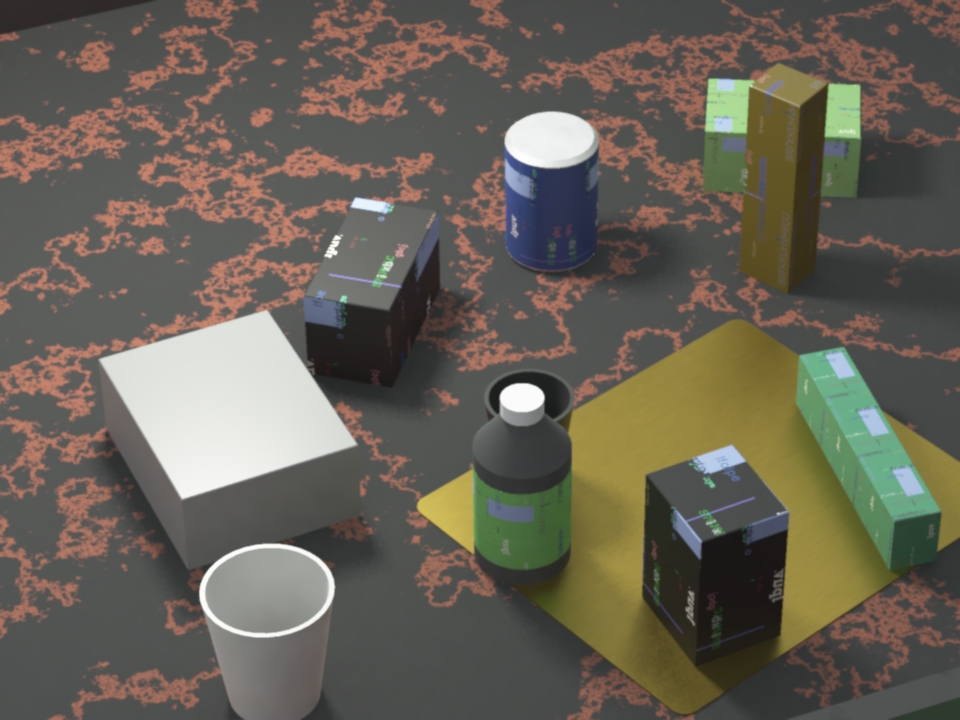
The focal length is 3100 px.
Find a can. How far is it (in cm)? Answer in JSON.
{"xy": [551, 191], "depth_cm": 242.9}
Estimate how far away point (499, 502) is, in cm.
215.7
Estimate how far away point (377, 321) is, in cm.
233.5
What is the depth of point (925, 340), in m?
2.412
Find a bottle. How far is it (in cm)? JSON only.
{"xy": [522, 491], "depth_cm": 214.6}
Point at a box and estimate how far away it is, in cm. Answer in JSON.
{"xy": [714, 554], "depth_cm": 207.5}
